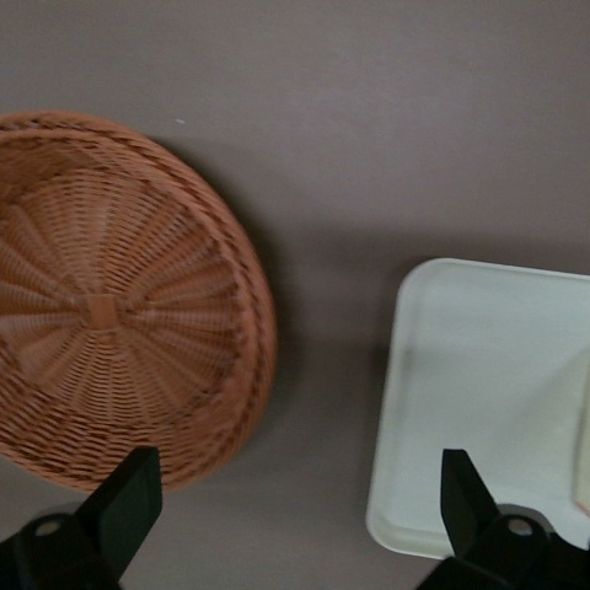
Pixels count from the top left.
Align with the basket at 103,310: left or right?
Left
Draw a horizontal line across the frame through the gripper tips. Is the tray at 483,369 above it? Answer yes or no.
Yes
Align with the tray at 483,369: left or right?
Right
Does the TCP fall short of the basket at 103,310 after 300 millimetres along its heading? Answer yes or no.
No
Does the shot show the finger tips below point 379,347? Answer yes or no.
Yes
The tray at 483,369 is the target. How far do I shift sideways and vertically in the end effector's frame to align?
12.6 centimetres right, 3.6 centimetres down
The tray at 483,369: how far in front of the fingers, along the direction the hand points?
20.7 centimetres
